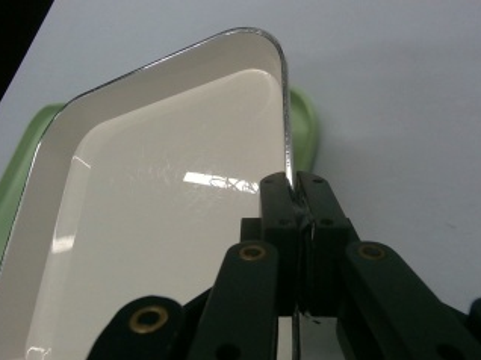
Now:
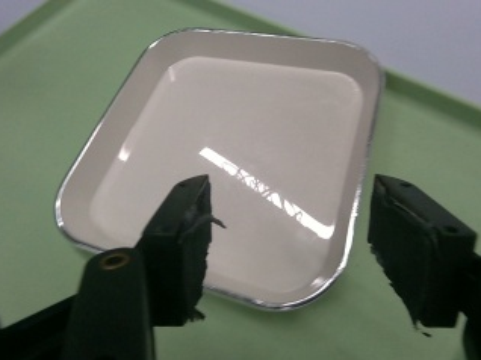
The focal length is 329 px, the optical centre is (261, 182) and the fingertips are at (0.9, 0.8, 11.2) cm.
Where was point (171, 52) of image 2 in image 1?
[67, 136]
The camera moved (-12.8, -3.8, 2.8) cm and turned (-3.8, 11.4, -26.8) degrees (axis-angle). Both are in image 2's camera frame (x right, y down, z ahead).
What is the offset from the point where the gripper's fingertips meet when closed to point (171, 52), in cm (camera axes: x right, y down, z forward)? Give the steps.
Same point in image 1: (67, 136)
Lens distortion: small
With the camera's turn undone = (67, 136) rotated by (3.8, -11.4, 26.8) degrees = (20, -8)
Parallax in x = 20 - 171 = -151 px
Pixels from centre = 20 - 261 = -241 px
Depth = (focal length × move right - pixels from centre × move ahead) / parallax = (329 × (-12.8) - (-241) × 2.8) / (-151) = (-4211.2 - (-674.8)) / (-151) = -3536.4 / (-151) = 23.4 cm
Right of the camera = (x - centre x) × depth / focal length = (171 - 261) × 23.4 / 329 = -6.4 cm
Down from the camera = (y - centre y) × depth / focal length = (52 - 182) × 23.4 / 329 = -9.2 cm
From the fingertips = (right, down, depth) - fingertips = (-6.4, -9.2, 23.4) - (0.9, 0.8, 11.2) = (-7.3, -10.0, 12.2) cm
Between the fingers? no
